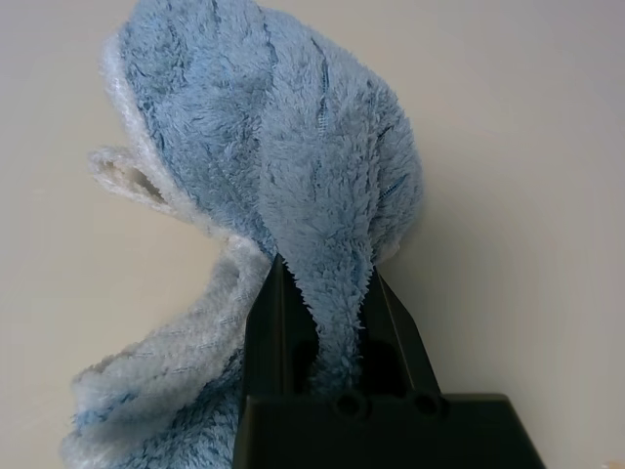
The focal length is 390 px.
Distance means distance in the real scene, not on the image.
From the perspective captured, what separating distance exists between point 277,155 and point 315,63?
0.027 metres

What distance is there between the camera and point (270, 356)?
81 millimetres

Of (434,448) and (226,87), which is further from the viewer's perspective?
(226,87)

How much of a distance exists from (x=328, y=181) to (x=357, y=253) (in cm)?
2.1

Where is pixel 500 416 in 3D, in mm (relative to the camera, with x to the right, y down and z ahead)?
(33, 31, 65)

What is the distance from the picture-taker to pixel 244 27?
106 millimetres

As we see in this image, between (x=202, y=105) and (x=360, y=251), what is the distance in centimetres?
5.8

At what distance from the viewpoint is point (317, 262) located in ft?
0.328

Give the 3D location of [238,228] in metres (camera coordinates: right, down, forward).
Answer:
(-0.020, -0.002, 0.113)

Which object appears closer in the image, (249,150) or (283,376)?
(283,376)

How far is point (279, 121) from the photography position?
104 millimetres

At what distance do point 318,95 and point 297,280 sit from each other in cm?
5.0

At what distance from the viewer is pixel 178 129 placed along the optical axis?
105mm

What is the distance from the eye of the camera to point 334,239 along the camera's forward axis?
10.1 centimetres

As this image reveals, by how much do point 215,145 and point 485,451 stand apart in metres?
0.091

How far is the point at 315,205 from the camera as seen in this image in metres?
0.102

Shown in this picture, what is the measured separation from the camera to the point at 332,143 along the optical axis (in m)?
0.103

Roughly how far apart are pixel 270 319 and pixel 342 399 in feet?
0.100

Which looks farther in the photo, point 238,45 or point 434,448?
point 238,45

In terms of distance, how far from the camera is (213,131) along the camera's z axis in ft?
0.342

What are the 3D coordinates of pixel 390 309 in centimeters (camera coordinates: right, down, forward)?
(2.0, 1.8, 9.4)
